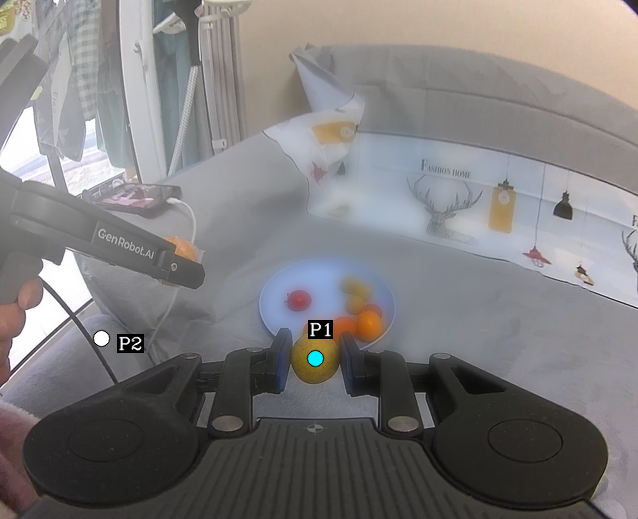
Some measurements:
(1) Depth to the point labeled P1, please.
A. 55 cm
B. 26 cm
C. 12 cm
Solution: C.
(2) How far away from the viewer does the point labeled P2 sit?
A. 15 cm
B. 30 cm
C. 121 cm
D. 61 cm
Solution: B.
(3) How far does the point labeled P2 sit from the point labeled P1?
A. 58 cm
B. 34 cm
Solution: B.
